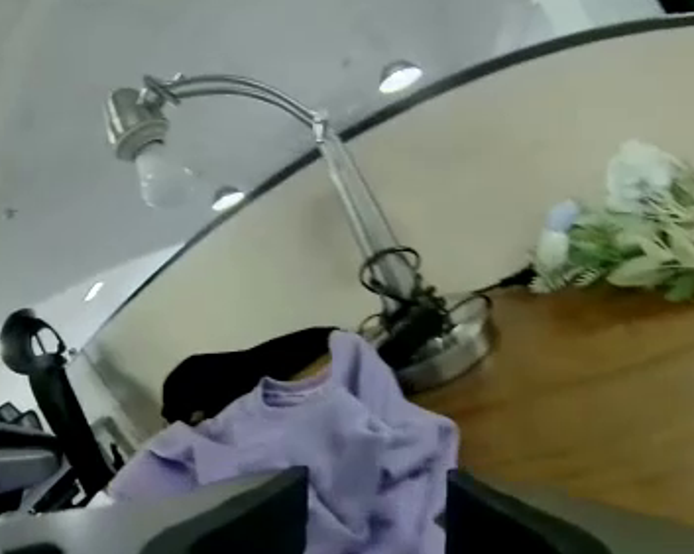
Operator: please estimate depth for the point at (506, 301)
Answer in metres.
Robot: 0.312m
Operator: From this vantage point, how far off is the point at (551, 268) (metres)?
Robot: 0.252m
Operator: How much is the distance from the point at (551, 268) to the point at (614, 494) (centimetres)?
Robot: 21.8cm
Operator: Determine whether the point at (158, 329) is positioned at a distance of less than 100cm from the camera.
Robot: yes
